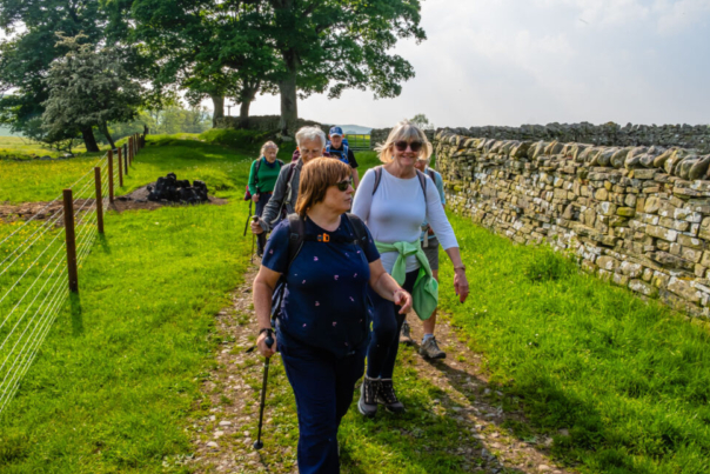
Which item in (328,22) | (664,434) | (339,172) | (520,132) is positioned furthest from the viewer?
(328,22)

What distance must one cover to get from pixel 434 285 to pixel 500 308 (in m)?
2.63

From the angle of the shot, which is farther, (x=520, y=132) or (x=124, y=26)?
(x=124, y=26)

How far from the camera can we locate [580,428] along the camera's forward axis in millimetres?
4081

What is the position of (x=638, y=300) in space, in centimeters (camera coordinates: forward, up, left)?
(618, -78, -350)

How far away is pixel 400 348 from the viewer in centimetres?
592

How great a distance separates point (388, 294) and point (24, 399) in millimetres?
3739

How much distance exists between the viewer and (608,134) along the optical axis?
2068 cm

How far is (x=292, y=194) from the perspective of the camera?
6.04 metres

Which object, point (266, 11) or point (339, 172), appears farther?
point (266, 11)

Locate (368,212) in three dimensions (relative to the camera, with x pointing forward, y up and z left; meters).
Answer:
(4.25, 0.21, -0.11)

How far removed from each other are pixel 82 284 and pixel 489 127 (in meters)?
15.1

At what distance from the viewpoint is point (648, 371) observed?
4851 mm

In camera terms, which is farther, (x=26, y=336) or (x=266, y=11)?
(x=266, y=11)

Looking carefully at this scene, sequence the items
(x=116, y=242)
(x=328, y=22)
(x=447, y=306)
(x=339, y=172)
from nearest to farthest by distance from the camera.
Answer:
(x=339, y=172) < (x=447, y=306) < (x=116, y=242) < (x=328, y=22)

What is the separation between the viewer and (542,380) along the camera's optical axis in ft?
16.1

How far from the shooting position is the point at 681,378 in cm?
465

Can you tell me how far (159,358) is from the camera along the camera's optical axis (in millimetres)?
5590

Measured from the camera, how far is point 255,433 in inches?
168

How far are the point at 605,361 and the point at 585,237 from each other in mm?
3174

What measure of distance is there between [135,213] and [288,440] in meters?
11.3

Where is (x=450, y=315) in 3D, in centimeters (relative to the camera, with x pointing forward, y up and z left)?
(700, -110, -133)

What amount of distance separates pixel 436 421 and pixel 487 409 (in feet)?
1.80
